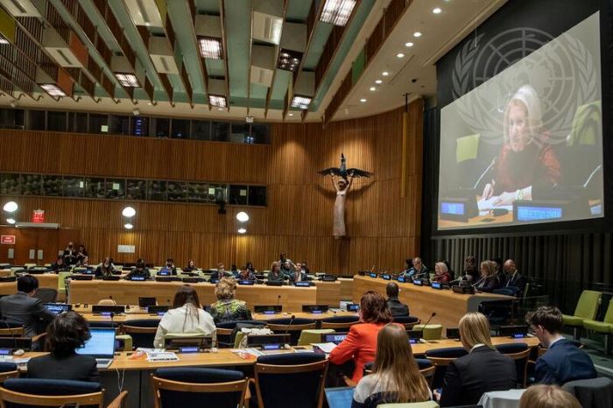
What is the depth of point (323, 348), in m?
4.785
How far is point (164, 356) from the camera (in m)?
4.227
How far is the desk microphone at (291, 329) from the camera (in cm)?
611.9
